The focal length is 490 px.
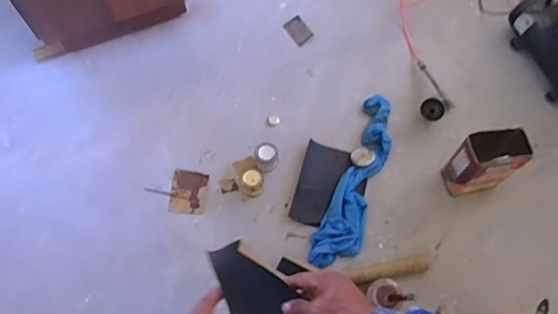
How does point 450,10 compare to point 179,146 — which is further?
point 450,10

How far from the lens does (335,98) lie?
1807mm

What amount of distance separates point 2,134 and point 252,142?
0.94 m

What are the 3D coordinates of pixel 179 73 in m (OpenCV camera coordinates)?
(-0.362, -0.305, 1.772)

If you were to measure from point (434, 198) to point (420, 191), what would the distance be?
56 millimetres

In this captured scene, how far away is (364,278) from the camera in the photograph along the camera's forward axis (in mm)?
1528

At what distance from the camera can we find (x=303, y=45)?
1902 mm

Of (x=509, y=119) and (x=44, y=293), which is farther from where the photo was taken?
(x=509, y=119)

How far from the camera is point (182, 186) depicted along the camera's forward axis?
1.64 m

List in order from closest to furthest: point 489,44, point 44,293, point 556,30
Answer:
point 44,293, point 556,30, point 489,44

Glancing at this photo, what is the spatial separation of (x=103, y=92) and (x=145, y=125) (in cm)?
24.4

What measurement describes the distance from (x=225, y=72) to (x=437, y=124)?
80.0 centimetres

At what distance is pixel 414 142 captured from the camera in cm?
174.3

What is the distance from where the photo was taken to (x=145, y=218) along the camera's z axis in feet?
5.29

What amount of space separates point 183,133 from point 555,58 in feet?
4.39

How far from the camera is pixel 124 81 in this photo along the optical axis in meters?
1.75

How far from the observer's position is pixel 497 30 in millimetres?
1928

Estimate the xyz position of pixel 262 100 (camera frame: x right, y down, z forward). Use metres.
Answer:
(-0.058, -0.207, 1.776)

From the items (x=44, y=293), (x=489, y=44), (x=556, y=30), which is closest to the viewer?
(x=44, y=293)

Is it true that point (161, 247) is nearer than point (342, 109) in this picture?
Yes

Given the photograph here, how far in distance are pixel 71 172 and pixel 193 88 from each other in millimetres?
498

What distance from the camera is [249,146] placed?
5.636ft

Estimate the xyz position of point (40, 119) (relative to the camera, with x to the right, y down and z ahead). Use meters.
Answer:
(-0.878, -0.140, 1.796)
